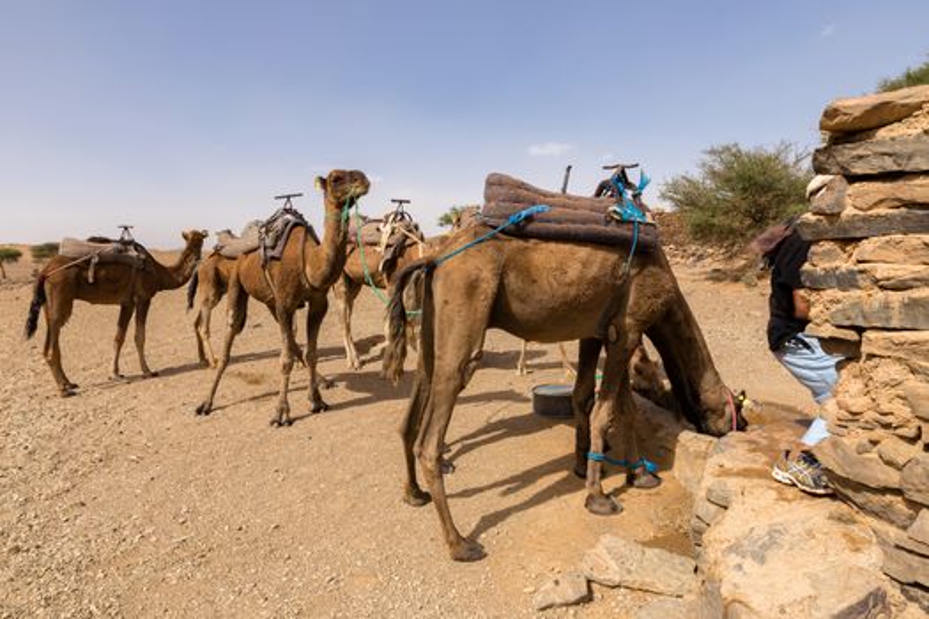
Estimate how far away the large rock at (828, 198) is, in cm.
269.5
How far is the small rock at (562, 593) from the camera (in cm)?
319.3
